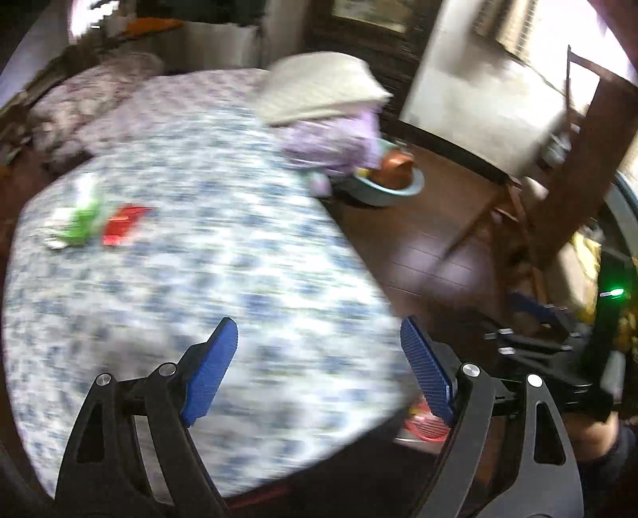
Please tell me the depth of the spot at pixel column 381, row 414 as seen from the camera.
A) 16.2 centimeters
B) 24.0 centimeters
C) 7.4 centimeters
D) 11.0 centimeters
A
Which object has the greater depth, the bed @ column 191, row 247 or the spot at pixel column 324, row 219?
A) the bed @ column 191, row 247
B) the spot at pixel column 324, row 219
B
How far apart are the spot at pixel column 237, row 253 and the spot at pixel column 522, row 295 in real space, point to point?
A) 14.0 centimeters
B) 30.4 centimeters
B
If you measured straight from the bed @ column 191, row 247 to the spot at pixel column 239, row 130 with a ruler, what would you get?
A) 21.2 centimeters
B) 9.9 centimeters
A
